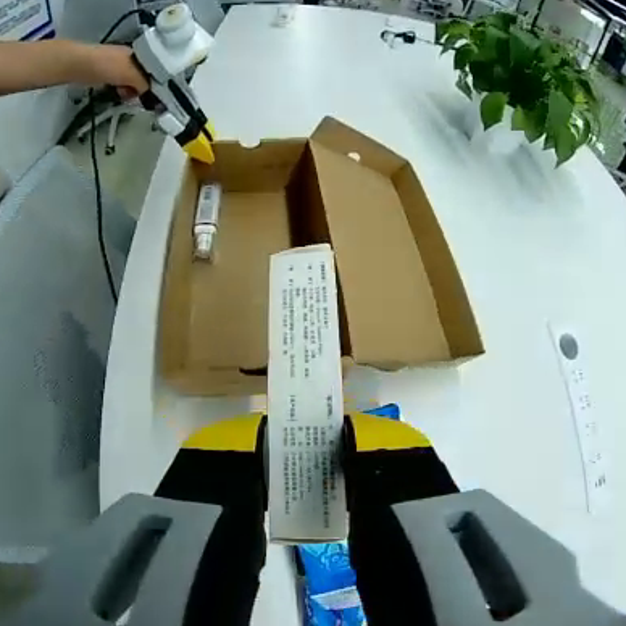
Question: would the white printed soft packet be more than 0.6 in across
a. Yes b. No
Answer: a

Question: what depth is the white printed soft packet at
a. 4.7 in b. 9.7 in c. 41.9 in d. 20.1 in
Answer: a

